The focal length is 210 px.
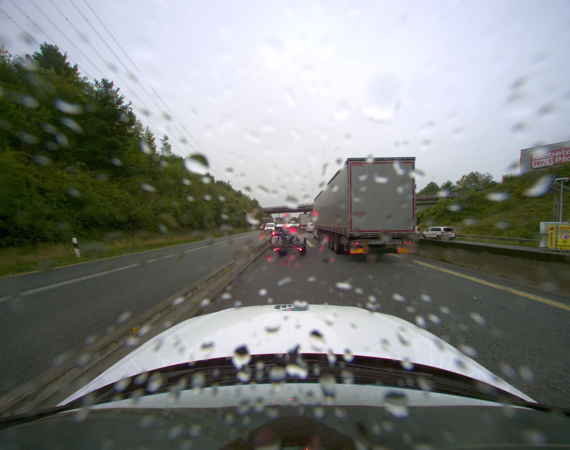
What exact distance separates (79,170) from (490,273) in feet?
91.6

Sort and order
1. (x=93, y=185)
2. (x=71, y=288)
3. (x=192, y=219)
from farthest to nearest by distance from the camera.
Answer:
(x=192, y=219) → (x=93, y=185) → (x=71, y=288)

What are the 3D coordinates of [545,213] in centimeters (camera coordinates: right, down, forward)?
(3281, -134, 2728)

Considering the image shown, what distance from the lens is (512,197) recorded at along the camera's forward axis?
3644 centimetres

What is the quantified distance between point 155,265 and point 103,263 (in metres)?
2.48

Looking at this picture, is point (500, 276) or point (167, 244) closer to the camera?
point (500, 276)

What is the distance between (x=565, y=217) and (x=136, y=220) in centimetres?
4125

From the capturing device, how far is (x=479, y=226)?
110 ft

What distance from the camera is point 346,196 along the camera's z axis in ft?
26.3

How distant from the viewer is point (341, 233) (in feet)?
26.6

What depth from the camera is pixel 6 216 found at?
929cm

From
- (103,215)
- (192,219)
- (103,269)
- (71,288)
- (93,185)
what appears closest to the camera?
(71,288)

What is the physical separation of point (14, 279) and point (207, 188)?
3847cm

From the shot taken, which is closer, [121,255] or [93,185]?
[121,255]

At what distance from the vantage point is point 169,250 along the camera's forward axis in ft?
42.9

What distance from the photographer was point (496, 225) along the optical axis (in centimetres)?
3119

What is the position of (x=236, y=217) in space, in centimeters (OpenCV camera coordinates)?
(-1193, -147, 4799)

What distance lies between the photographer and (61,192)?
12.7m

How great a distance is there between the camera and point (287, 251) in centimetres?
956

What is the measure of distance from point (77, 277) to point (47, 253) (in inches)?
210

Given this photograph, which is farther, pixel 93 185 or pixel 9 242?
pixel 93 185

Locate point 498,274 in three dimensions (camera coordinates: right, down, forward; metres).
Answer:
(6.07, 1.46, 6.17)

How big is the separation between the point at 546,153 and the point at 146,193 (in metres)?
98.5
